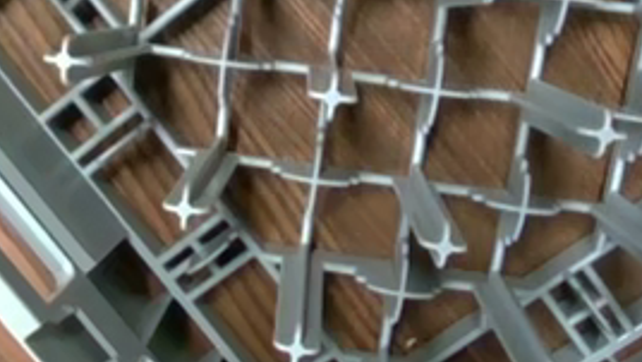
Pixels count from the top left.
Input: How far is pixel (235,243) from where the picture was taken? Tell me briefly.
Output: Somewhere near 31 centimeters.
Input: How far is pixel (267,190) from where the picture was taken? Tell me briefly.
Output: Somewhere near 31 centimeters.
Input: How far is pixel (154,284) from where the picture was taken? Tell me briefly.
Output: Somewhere near 30 centimeters.
Input: How far is pixel (350,233) from where the picture was taken? Tell me briefly.
Output: Somewhere near 31 centimeters.
Input: How far is pixel (25,3) from where the picture was taken? Tell me briefly.
Output: Somewhere near 29 centimeters.
Input: How far is pixel (3,286) from where the picture was taken? Tell me briefly.
Output: Somewhere near 21 centimeters.
Input: Is the gap between the camera and pixel (312,166) smaller than 58 centimeters? True or false?
Output: True
